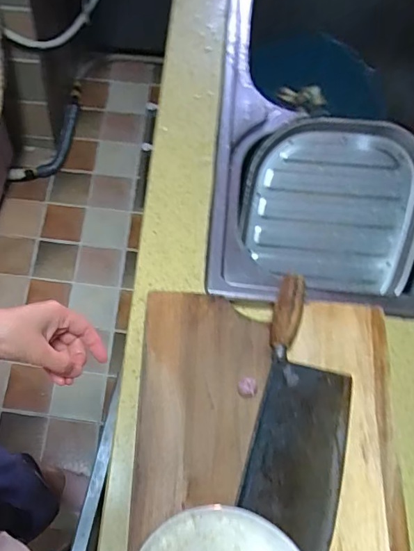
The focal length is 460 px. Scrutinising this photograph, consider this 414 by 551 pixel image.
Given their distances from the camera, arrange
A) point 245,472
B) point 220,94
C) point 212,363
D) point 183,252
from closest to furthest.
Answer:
point 245,472
point 212,363
point 183,252
point 220,94

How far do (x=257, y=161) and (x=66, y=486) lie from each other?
97.1 cm

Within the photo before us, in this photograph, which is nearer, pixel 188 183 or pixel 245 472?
pixel 245 472

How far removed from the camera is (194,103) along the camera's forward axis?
31.85 inches

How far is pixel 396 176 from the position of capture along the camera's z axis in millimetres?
860

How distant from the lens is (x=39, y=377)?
1.30m

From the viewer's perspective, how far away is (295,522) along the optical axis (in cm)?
48.8

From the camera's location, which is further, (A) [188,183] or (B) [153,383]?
(A) [188,183]

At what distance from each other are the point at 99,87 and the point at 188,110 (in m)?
1.36

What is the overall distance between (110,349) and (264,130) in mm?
866

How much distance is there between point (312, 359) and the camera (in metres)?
0.59

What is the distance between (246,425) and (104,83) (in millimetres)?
1796

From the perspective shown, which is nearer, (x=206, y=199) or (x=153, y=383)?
(x=153, y=383)

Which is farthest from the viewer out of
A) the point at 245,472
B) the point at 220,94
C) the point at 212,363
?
the point at 220,94

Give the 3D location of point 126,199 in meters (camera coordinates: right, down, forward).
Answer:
(-0.319, -0.263, 1.729)

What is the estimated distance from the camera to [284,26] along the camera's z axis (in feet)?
3.56

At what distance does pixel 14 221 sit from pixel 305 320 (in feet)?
4.33

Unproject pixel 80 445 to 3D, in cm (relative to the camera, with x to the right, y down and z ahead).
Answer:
(-39.0, 52.6, 128.9)

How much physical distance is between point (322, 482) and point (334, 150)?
535mm

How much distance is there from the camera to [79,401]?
1.35 metres

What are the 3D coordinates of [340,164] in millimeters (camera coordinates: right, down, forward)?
(197, -166, 851)

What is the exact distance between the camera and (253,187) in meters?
0.83

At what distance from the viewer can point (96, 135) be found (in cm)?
188.9
